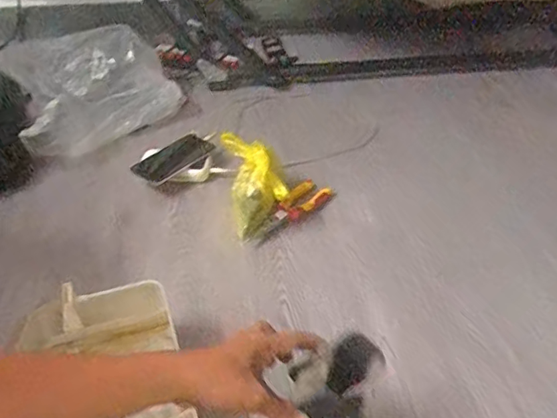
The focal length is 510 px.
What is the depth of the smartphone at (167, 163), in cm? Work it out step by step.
Opposite edges: (139, 177), (206, 139)
Physical size across the line of sight ≈ 14.3 cm
Size in the image = sqrt((206 - 139)^2 + (177 - 139)^2) = 77 px
Distance from the camera = focal length * physical size / size in the image = 510 * 14.3 / 77 = 94.7 cm
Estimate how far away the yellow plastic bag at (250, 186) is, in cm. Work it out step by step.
Opposite edges: (227, 131), (246, 240)
Physical size across the line of sight ≈ 18.1 cm
Size in the image = sqrt((246 - 227)^2 + (240 - 131)^2) = 111 px
Distance from the camera = focal length * physical size / size in the image = 510 * 18.1 / 111 = 83.2 cm
